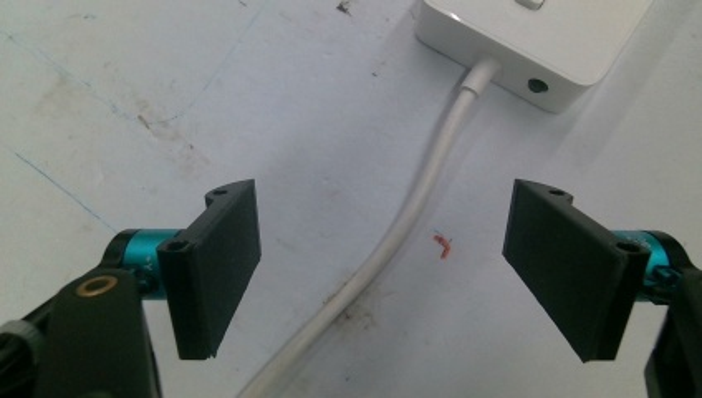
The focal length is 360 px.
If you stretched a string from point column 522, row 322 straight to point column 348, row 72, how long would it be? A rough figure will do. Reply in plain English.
distance from point column 522, row 322 to point column 348, row 72 is roughly 148 mm
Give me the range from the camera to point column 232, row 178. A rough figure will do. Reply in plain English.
The distance between the camera and point column 232, row 178 comes out to 188 mm.
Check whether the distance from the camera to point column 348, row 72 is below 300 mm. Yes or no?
yes
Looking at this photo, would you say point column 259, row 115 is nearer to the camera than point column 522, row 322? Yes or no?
no
